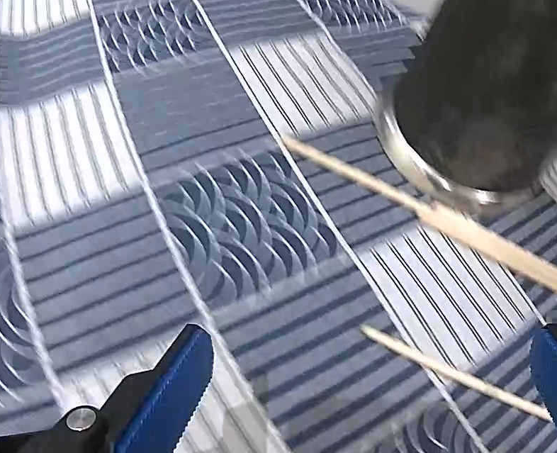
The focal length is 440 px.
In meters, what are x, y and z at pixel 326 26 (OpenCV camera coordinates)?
(0.029, -0.140, 0.282)

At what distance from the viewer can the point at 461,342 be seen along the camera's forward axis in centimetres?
18.9

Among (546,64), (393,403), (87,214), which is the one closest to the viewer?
(546,64)

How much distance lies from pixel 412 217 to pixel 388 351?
0.074 meters

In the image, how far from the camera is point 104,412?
8.1 centimetres

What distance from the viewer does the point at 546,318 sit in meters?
0.200

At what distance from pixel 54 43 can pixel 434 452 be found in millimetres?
313

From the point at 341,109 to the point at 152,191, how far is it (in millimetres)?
118

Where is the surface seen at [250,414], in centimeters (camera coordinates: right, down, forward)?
(-1.4, 7.4, 16.3)

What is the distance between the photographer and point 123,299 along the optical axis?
177mm

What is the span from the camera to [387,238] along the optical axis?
0.210m

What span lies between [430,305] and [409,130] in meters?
0.096

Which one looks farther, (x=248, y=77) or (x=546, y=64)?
(x=248, y=77)

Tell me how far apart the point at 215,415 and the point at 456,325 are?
118 mm

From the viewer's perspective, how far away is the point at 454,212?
223 mm

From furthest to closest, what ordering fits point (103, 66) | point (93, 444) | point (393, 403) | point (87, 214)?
1. point (103, 66)
2. point (87, 214)
3. point (393, 403)
4. point (93, 444)

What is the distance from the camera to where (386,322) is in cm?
18.9

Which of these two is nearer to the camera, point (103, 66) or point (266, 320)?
point (266, 320)

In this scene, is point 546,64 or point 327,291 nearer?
point 546,64

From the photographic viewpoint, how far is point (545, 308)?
8.02 inches

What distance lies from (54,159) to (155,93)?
0.068 meters

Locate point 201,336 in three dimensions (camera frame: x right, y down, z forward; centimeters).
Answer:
(-2.2, 3.0, 11.6)

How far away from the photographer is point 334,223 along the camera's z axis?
0.209 metres
